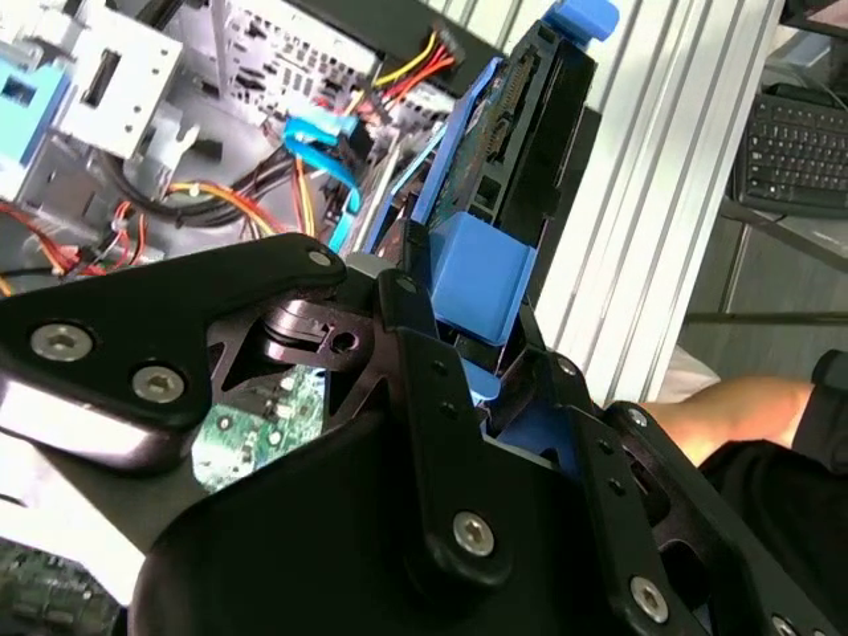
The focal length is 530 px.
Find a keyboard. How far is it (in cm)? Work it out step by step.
Pixel: (795, 145)
Endpoints: (789, 215), (797, 99)
Apparent size = sqrt((797 - 789)**2 + (215 - 99)**2) = 116 px
Physical size ~ 15.9 cm
Depth = focal length * physical size / apparent size = 530 * 15.9 / 116 = 72.6 cm
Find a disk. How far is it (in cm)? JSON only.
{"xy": [480, 273], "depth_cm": 14.3}
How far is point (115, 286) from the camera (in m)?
0.077
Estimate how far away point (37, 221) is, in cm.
32.0
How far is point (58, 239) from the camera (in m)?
0.326
